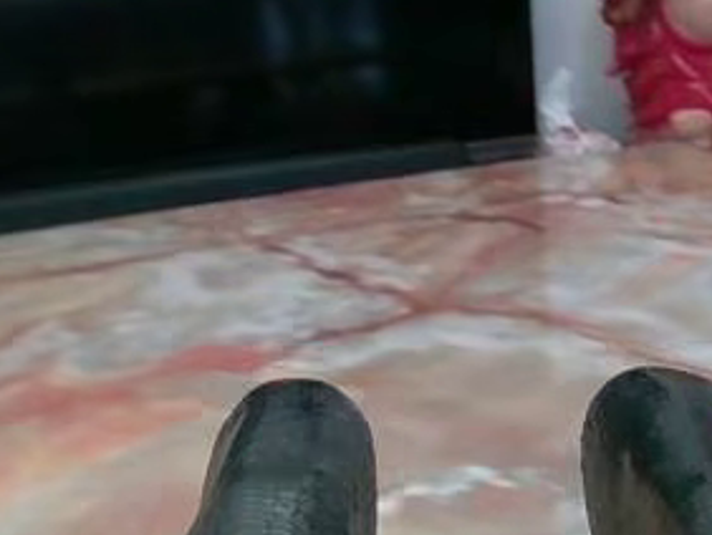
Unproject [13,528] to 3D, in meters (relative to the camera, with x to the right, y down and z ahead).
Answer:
(-0.129, 0.099, 0.386)

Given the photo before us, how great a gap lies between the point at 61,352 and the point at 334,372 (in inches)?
6.71

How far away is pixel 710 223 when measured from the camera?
0.663m

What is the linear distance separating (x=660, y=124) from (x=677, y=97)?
1.77 inches

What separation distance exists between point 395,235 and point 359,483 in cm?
63.1

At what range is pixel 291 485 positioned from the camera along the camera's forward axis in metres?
0.078

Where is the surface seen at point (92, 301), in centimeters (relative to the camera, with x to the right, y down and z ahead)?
(-16.5, 2.3, 65.8)

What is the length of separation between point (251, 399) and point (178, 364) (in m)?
0.438

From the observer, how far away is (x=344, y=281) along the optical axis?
0.632 m

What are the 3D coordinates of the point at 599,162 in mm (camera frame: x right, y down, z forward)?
(204, -86, 864)

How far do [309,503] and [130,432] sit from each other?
39.7 cm

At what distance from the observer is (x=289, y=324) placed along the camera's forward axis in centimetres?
56.8

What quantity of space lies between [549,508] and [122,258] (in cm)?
46.9

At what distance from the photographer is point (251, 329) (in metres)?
0.566

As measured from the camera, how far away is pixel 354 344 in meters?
0.526

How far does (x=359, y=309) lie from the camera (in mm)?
577

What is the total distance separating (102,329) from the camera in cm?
59.9

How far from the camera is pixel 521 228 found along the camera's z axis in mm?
699
